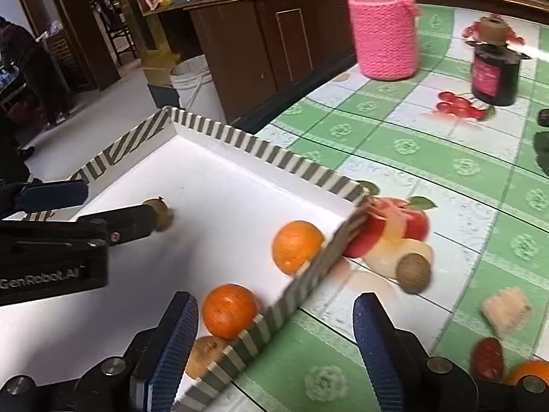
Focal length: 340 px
In the camera's frame, moving the orange at (296, 243) to where the pink knit-sleeved flask at (383, 8) is takes 4.1in to the right, 9.2in up and 4.5in forward.
Left/right direction to push the small brown fruit at (414, 270) to the orange at (296, 243): left.
toward the small brown fruit at (414, 270), the camera-relative depth direction for the pink knit-sleeved flask: closer
The vertical direction in the picture that takes the pink knit-sleeved flask to the small brown fruit at (414, 270) is down.
